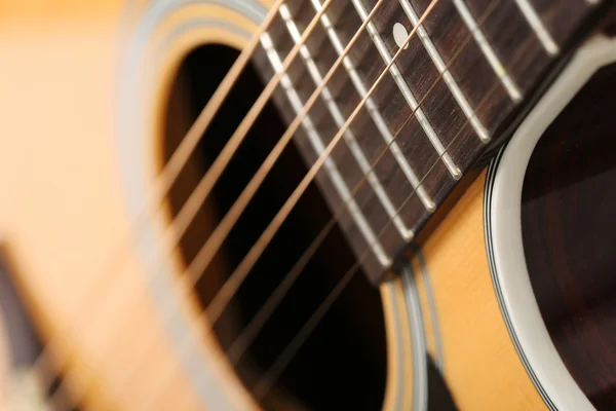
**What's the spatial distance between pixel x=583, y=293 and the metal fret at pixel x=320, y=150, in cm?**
5.4cm.

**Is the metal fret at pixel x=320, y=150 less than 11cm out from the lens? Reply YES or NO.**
NO.

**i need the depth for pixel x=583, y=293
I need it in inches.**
6.9in.

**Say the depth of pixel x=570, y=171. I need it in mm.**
170mm.

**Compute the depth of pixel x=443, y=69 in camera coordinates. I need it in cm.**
16.5cm.

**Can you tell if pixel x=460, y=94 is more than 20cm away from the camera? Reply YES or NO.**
NO.

